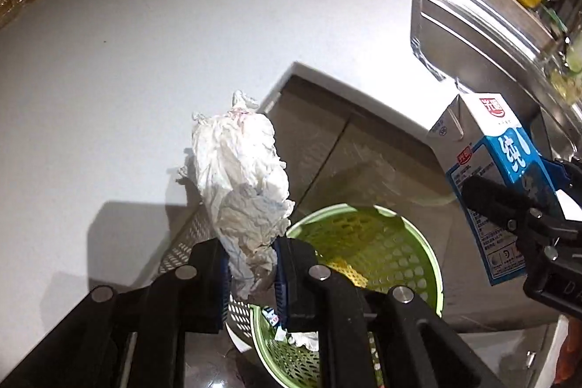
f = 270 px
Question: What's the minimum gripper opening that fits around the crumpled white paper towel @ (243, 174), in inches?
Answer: 1.3in

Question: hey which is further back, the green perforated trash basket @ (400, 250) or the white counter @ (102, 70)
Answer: the green perforated trash basket

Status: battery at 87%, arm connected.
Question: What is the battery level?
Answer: The battery is at 87%.

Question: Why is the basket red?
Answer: The basket isn't red; it is green.

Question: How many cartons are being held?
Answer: One

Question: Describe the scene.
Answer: A black gripper holds a crumpled white paper or tissue above a basket with holes in its sides, next to a pale counter. On the right, another black gripper holds a blue and white carton near a metal sink. The floor below is tiled.

